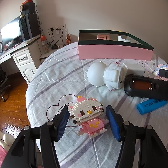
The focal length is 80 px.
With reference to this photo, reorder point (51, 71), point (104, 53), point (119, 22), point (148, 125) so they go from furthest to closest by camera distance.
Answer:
point (119, 22) → point (104, 53) → point (51, 71) → point (148, 125)

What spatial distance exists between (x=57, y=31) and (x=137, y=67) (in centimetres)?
130.1

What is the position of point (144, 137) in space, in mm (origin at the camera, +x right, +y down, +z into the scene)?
(57, 50, 50)

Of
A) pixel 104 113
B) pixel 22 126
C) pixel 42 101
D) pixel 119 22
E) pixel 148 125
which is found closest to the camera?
pixel 148 125

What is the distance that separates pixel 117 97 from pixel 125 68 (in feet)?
0.196

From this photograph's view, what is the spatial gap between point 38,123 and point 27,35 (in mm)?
1143

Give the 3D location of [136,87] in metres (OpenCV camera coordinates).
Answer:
(0.095, 0.005, 0.128)

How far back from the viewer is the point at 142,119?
99mm

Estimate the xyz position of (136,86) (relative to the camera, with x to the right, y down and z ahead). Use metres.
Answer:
(0.095, 0.004, 0.128)

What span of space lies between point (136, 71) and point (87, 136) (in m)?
0.149

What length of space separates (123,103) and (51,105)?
4.87 inches

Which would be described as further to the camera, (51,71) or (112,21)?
(112,21)

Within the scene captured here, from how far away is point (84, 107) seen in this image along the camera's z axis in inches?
3.80

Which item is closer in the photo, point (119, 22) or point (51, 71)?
point (51, 71)

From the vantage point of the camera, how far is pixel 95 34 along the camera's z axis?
0.383 metres

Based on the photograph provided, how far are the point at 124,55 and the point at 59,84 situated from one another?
0.215m

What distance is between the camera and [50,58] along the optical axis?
26.0 cm

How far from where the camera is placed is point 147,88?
0.390 ft

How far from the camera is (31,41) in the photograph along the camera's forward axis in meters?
0.728

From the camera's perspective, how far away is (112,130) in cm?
8.0

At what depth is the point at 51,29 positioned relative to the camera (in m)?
1.013

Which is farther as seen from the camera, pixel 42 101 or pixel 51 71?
pixel 51 71

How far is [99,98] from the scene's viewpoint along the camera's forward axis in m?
0.138
